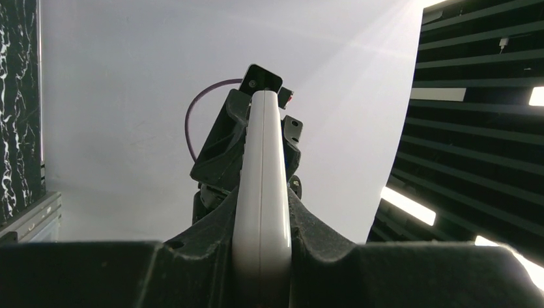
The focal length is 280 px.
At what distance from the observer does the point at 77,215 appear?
2.394 feet

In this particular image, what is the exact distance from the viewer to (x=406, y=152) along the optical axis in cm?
243.1

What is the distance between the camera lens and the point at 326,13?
76.3 centimetres

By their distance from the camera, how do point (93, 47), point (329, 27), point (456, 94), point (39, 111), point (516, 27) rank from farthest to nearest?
point (456, 94), point (516, 27), point (329, 27), point (93, 47), point (39, 111)

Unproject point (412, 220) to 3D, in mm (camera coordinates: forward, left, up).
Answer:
(2355, -1171, -556)

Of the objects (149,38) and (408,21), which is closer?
(149,38)

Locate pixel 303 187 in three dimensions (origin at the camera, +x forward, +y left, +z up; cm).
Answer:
(86.1, -9.5, -10.1)

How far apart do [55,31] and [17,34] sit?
0.480ft

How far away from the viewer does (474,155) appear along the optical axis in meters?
1.84

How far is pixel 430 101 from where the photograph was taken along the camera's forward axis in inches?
88.08

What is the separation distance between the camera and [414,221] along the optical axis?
7.616 ft

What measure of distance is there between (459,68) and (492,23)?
320mm

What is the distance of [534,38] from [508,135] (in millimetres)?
571

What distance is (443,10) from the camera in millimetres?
2316

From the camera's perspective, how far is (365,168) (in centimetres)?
88.9

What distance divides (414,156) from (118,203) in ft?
7.45

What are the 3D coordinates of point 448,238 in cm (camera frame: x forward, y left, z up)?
(195.8, -123.1, -58.6)

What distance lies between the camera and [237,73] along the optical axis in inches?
29.29

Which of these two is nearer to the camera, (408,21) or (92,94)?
(92,94)

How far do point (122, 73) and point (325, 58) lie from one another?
20.78 inches

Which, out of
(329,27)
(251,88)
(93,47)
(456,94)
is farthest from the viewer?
(456,94)

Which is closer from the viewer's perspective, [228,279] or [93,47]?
[228,279]

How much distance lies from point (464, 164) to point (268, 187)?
2.25 m
